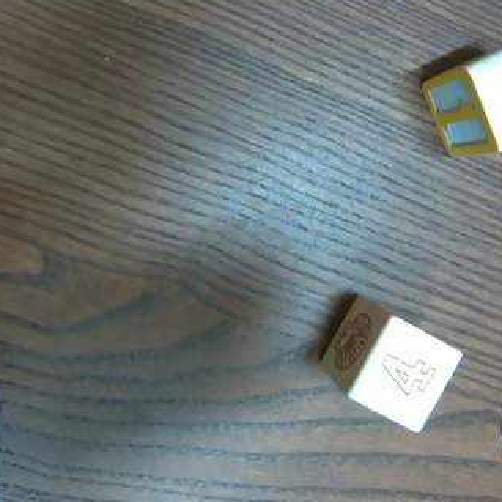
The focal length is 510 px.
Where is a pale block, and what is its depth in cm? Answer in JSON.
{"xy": [389, 362], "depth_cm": 16.2}
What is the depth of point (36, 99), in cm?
17.1
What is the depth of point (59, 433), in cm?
17.9
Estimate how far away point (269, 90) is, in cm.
18.1
